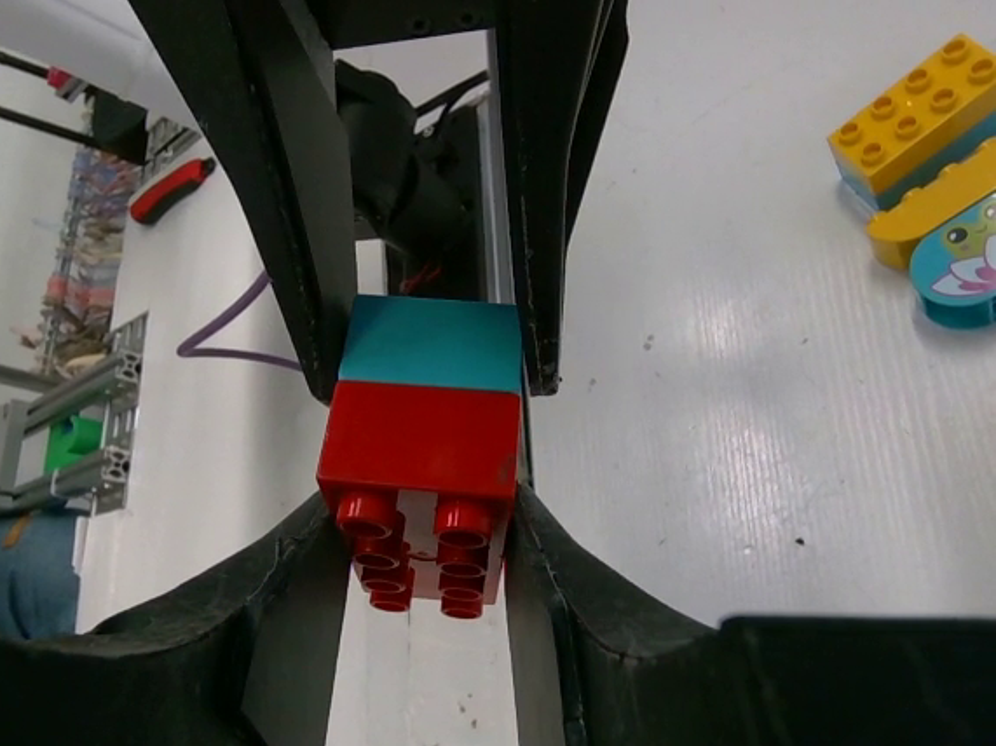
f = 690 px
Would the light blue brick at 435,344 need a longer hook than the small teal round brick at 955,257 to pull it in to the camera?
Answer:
no
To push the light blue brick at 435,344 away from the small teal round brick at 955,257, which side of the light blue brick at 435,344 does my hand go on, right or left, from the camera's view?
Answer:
right
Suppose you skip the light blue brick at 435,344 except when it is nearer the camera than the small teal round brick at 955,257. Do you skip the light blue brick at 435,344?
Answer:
no
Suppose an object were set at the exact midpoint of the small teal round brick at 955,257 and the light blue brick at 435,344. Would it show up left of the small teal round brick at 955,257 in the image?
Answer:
yes
